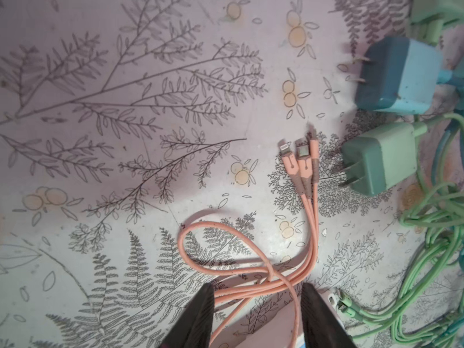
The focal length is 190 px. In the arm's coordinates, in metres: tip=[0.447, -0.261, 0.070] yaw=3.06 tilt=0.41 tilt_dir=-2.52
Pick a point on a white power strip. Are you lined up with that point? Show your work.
White power strip: at (271, 336)
Spot straight below the gripper: (232, 239)
Offset right in the image ≈ 0.029 m
Offset up in the image ≈ -0.080 m
Image right, in the arm's axes = (cos(yaw), sin(yaw)) = (cos(3.06), sin(3.06)) = (-0.997, 0.082)
Image up, in the arm's axes = (-sin(yaw), cos(yaw)) = (-0.082, -0.997)
Move = offset right × image right + offset up × image up = 0.029 × (-0.997, 0.082) + (-0.080) × (-0.082, -0.997) = (-0.022, 0.082) m
Target = tip + move = (0.447, -0.261) + (-0.022, 0.082) = (0.425, -0.179) m
Distance to move = √((-0.022)² + 0.082²) = 0.085 m
Lined up (within 0.02 m)? 0.085 ≥ 0.02, so no
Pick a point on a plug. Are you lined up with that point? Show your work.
Plug: at (380, 162)
Spot straight below the gripper: (232, 239)
Offset right in the image ≈ 0.102 m
Offset up in the image ≈ 0.053 m
Image right, in the arm's axes = (cos(yaw), sin(yaw)) = (cos(3.06), sin(3.06)) = (-0.997, 0.082)
Image up, in the arm's axes = (-sin(yaw), cos(yaw)) = (-0.082, -0.997)
Move = offset right × image right + offset up × image up = 0.102 × (-0.997, 0.082) + 0.053 × (-0.082, -0.997) = (-0.106, -0.044) m
Target = tip + move = (0.447, -0.261) + (-0.106, -0.044) = (0.341, -0.305) m
Distance to move = √((-0.106)² + (-0.044)²) = 0.115 m
Lined up (within 0.02 m)? 0.115 ≥ 0.02, so no
